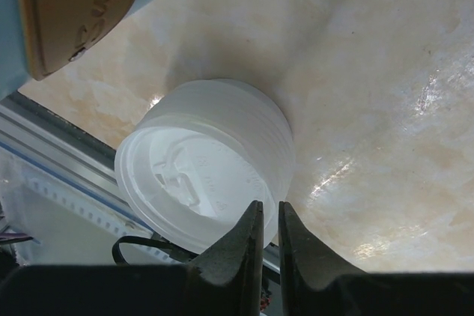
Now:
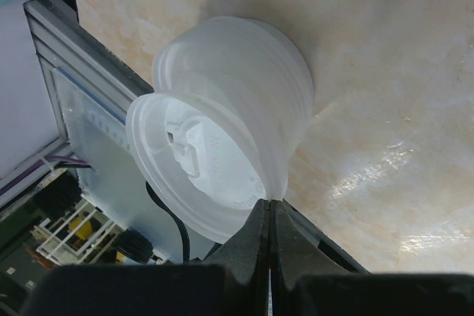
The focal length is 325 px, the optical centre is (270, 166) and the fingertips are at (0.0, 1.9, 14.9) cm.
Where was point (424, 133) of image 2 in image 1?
[397, 158]
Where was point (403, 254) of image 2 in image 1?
[388, 267]
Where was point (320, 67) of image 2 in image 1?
[294, 111]
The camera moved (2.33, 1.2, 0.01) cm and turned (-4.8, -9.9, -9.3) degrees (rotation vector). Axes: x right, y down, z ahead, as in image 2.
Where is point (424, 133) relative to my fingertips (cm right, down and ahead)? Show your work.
Match in image 1: (397, 158)
Lens distortion: small
Without the rotation = (397, 158) rotated by (4.8, 9.9, 9.3) degrees = (469, 156)
Shift in x = 469 - 424 = 45 px
Pixels from centre = 469 - 270 = 199 px
Depth = (focal length × move right - pixels from centre × move ahead) / shift = (325 × 2.33 - 199 × 0.01) / 45 = (757.25 - 1.99) / 45 = 755.26 / 45 = 16.8 cm
Right of the camera = (x - centre x) × depth / focal length = (424 - 270) × 16.8 / 325 = 8.0 cm
Down from the camera = (y - centre y) × depth / focal length = (133 - 166) × 16.8 / 325 = -1.7 cm
Offset = (right, down, depth) - fingertips = (8.0, -1.7, 16.8) - (0.0, 1.9, 14.9) = (8.0, -3.6, 1.9) cm
Is that point where the fingertips would close? no
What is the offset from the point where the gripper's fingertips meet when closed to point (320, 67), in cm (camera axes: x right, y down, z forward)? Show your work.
Match in image 1: (294, 111)
Lens distortion: small
Without the rotation = (294, 111) rotated by (4.8, 9.9, 9.3) degrees = (364, 90)
Shift in x = 364 - 320 = 44 px
Pixels from centre = 364 - 270 = 94 px
Depth = (focal length × move right - pixels from centre × move ahead) / shift = (325 × 2.33 - 94 × 0.01) / 44 = (757.25 - 0.94) / 44 = 756.31 / 44 = 17.2 cm
Right of the camera = (x - centre x) × depth / focal length = (320 - 270) × 17.2 / 325 = 2.6 cm
Down from the camera = (y - centre y) × depth / focal length = (67 - 166) × 17.2 / 325 = -5.2 cm
Offset = (right, down, depth) - fingertips = (2.6, -5.2, 17.2) - (0.0, 1.9, 14.9) = (2.6, -7.1, 2.3) cm
Is that point where the fingertips would close? no
